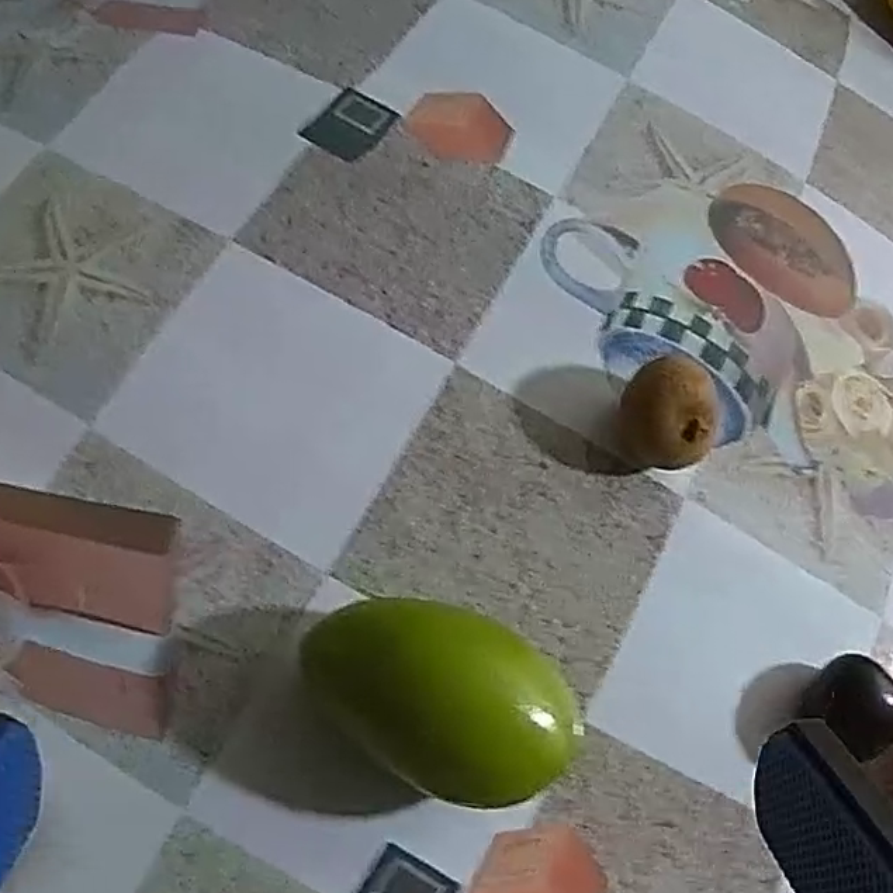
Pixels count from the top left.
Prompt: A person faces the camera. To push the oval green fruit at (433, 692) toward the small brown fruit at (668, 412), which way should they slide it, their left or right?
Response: left

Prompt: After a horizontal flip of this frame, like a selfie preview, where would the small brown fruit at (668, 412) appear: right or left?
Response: left

